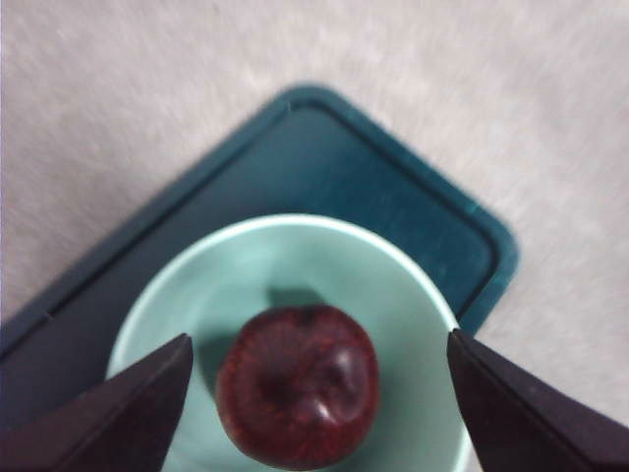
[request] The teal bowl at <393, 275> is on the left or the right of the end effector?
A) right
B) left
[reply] A)
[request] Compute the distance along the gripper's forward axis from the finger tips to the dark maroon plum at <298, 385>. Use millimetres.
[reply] 16 millimetres.
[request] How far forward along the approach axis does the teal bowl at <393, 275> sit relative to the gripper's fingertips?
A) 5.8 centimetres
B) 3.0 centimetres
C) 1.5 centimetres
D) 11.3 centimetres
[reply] A)
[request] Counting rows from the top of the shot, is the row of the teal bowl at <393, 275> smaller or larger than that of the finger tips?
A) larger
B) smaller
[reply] B)
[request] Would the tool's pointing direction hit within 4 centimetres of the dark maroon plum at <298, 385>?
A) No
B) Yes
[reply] B)
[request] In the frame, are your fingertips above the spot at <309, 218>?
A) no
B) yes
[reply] A)
